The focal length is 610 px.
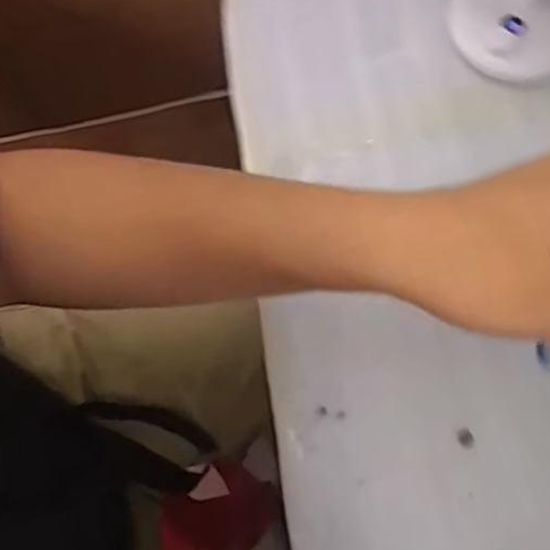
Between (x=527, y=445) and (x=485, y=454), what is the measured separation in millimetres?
26

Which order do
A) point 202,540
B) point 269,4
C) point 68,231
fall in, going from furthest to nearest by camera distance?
1. point 202,540
2. point 269,4
3. point 68,231

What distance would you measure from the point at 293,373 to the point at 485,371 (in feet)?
0.406

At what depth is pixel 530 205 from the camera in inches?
8.65

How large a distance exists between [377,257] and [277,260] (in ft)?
0.156

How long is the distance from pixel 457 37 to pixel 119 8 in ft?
2.694

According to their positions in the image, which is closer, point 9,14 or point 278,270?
point 278,270

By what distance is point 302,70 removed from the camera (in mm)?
516

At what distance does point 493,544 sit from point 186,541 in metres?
0.429

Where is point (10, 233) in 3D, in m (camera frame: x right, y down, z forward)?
(-0.125, -0.022, 0.312)

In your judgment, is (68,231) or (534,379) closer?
(68,231)

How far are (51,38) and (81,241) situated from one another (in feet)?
3.279

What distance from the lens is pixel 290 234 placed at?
0.265 metres

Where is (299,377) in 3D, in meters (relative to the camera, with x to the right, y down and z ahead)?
(0.018, 0.064, 0.416)

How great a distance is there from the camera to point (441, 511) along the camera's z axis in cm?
39.0

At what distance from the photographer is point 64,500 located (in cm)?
64.4

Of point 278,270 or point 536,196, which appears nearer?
point 536,196

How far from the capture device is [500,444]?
1.276 feet

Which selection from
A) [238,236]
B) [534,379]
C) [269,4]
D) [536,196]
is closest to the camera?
[536,196]

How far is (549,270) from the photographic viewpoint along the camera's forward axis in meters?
0.206

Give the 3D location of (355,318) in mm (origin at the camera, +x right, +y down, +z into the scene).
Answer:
(54, 27, 411)

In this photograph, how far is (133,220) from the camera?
0.966 feet

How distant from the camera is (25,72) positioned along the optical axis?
120.5 cm
